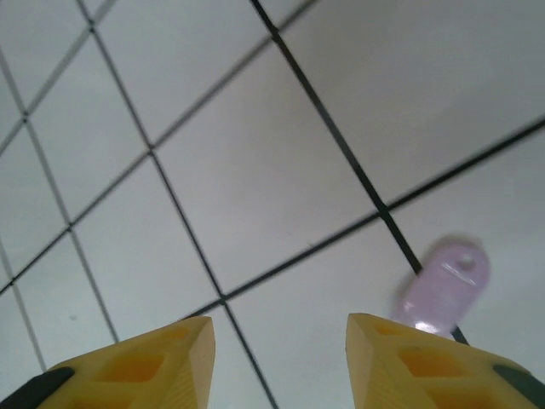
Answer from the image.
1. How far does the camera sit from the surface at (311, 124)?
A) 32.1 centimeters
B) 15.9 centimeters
B)
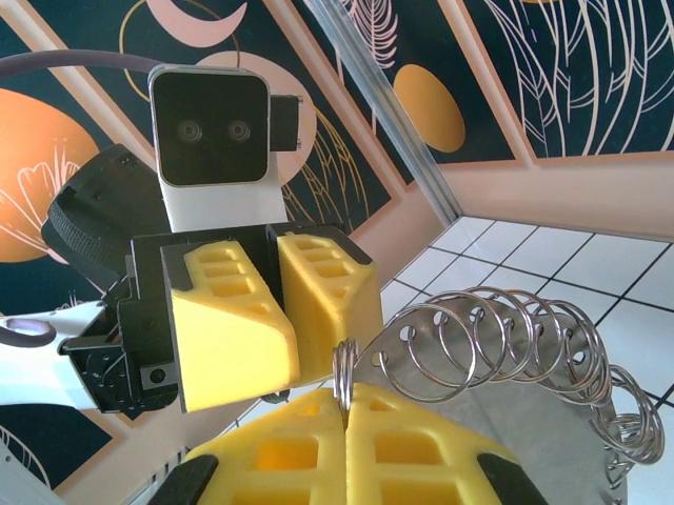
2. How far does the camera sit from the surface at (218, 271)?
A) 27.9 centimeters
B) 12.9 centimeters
B)
